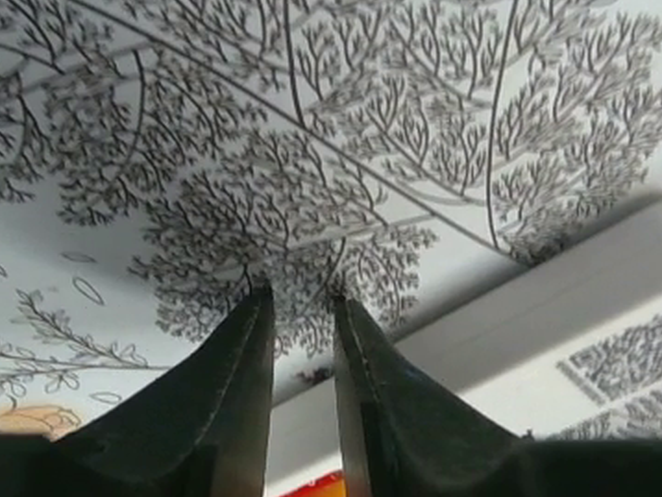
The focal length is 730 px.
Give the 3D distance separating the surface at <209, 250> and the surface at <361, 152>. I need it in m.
0.034 m

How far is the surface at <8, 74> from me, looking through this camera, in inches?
4.0 in

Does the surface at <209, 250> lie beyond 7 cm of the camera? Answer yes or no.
yes

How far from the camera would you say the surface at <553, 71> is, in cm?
11.5 cm

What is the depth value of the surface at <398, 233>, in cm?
13.9 cm

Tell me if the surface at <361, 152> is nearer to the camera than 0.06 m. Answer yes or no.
no

